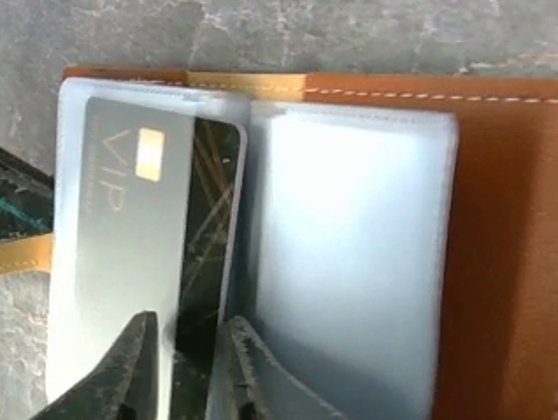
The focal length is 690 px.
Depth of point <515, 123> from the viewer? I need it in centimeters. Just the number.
10.0
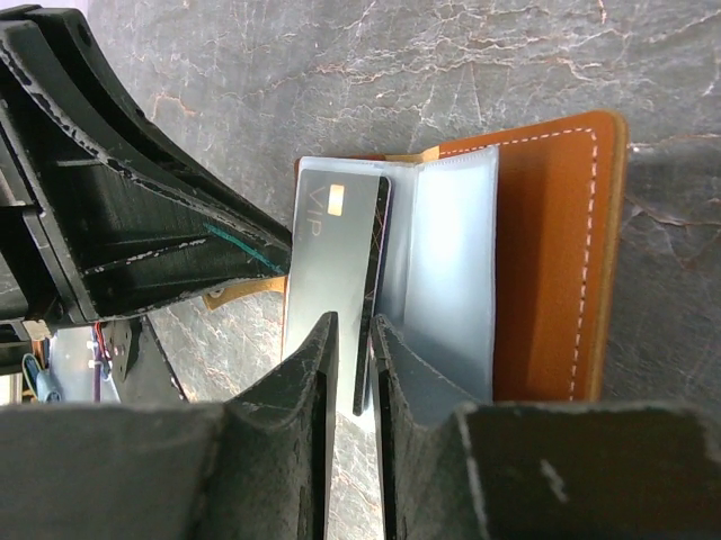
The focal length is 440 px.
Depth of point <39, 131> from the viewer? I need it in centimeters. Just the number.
13.3
